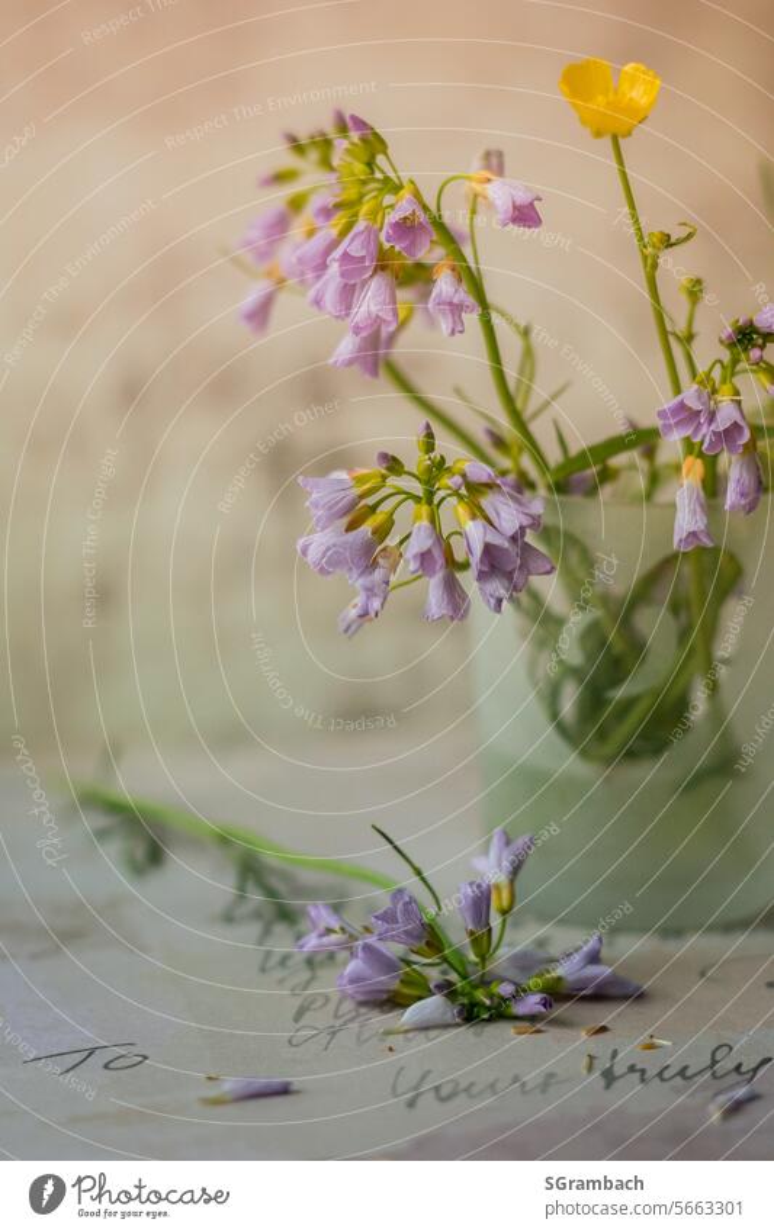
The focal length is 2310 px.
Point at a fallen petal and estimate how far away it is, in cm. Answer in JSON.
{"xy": [247, 1090], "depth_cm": 42.0}
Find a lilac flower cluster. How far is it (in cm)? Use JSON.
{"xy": [455, 965], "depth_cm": 44.0}
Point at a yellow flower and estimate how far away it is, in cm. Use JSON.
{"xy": [610, 96], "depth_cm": 46.1}
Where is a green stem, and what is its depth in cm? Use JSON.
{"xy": [675, 385], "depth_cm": 46.3}
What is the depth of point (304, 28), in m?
0.638
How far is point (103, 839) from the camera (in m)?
0.540
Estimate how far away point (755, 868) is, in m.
0.484
